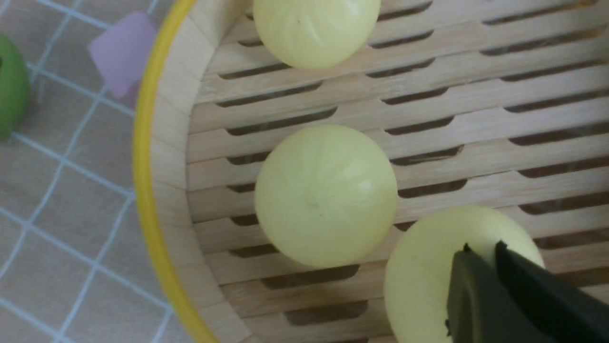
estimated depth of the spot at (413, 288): 12 centimeters
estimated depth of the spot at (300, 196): 16 centimeters
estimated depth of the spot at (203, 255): 19 centimeters
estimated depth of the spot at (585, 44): 19 centimeters
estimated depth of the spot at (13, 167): 27 centimeters
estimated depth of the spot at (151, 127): 17 centimeters
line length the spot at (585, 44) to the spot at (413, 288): 14 centimeters
